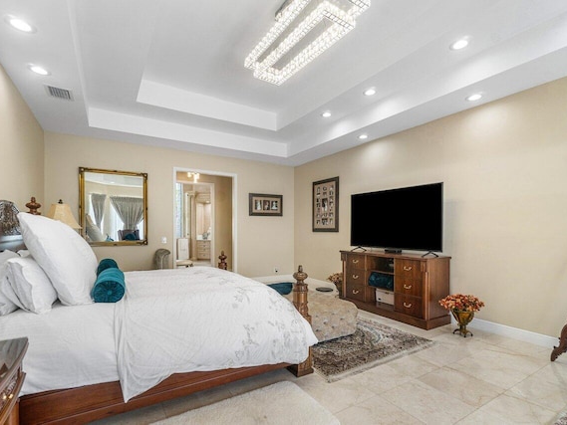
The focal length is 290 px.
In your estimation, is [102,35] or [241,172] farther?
[241,172]

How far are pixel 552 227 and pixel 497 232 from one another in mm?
479

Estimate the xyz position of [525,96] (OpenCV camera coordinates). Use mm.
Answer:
(2570, -1238, 3101)

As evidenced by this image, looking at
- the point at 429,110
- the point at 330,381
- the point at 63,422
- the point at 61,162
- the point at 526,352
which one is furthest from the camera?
the point at 61,162

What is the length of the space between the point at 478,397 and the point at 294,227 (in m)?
4.83

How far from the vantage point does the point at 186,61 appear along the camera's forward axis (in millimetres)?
3361

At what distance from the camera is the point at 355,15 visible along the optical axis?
7.57ft

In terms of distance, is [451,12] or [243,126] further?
[243,126]

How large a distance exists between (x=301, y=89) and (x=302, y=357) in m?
3.34

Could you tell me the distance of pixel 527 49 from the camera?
2.58 meters

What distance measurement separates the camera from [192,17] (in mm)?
2657

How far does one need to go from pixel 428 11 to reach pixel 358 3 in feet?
2.66

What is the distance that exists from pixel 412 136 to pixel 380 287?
7.24 feet

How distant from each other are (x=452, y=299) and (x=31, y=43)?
461cm

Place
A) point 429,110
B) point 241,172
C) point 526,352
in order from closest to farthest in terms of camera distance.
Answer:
point 526,352 → point 429,110 → point 241,172

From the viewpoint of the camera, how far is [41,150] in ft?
13.4

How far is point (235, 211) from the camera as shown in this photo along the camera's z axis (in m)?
5.90

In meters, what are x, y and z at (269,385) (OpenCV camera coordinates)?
(-0.10, 1.30, 2.18)

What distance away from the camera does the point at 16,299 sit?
1.62 metres

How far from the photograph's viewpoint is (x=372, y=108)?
4006mm

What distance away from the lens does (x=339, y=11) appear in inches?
89.8

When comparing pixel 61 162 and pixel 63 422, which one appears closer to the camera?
pixel 63 422

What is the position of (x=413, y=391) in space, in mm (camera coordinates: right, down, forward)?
(950, 1315, 2141)
